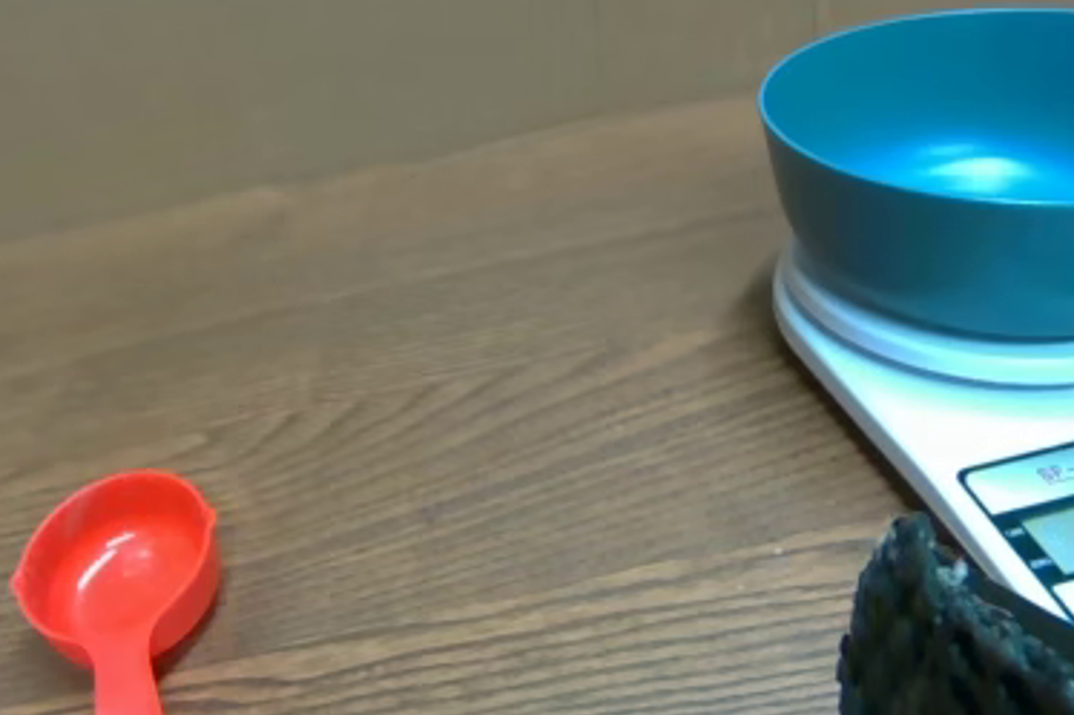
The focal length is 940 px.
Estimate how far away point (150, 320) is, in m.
0.485
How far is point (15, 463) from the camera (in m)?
0.401
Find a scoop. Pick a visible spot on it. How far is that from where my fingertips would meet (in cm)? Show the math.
Where the fingertips would meet: pixel (416, 582), depth ≈ 9.5 cm
Scoop: pixel (113, 581), depth ≈ 31.3 cm
Forward = object depth - fingertip depth = 31.3 - 9.5 = 21.8 cm
Right of the fingertips ≈ -10.5 cm
Down from the fingertips ≈ 7.7 cm
Distance = √(forward² + right² + down²) = √(21.8² + (-10.5)² + 7.7²) = 25.4 cm
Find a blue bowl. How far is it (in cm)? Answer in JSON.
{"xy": [1043, 159], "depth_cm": 37.9}
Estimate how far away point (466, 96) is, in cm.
60.8
